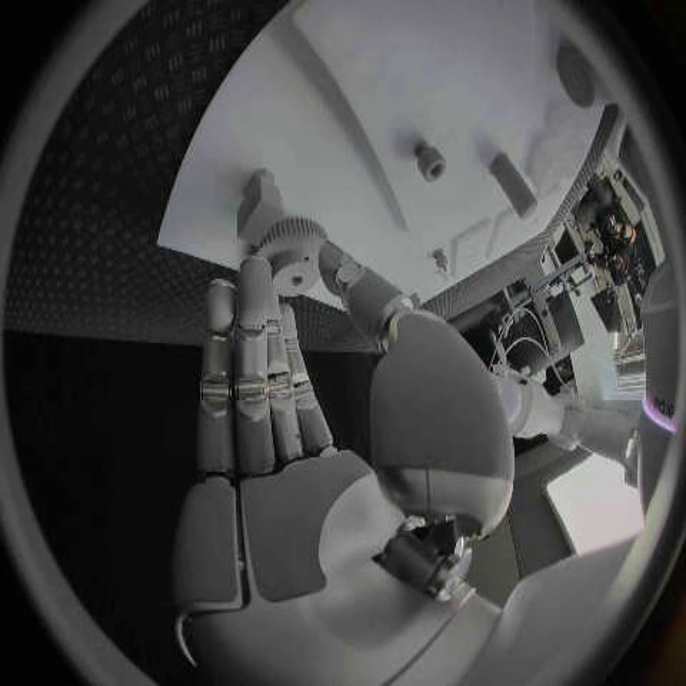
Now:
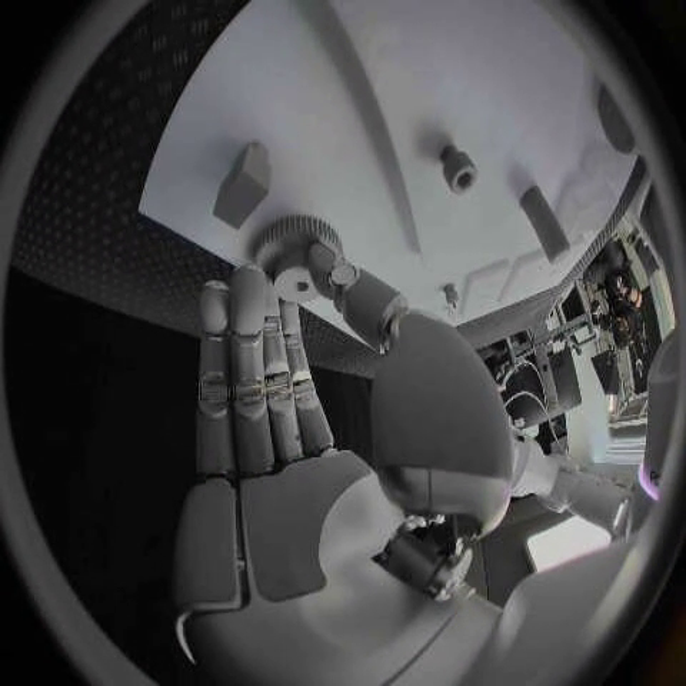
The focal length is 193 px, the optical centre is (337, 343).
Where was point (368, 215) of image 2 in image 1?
[359, 209]
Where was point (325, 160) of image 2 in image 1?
[320, 173]
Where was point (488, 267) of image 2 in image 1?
[471, 229]
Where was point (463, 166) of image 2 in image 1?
[434, 160]
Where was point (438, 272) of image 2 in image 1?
[426, 242]
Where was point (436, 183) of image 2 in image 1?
[413, 175]
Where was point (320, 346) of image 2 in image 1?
[327, 330]
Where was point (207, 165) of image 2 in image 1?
[220, 195]
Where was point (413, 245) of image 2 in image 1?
[401, 225]
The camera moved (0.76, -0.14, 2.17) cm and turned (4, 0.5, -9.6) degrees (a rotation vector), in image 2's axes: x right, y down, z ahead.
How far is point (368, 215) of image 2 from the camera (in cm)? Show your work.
Match in image 1: (359, 209)
Lens distortion: too large to triangulate
Depth ~ 10.6 cm
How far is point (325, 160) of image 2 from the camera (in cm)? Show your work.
Match in image 1: (320, 173)
Lens distortion: too large to triangulate
Depth ~ 7.5 cm
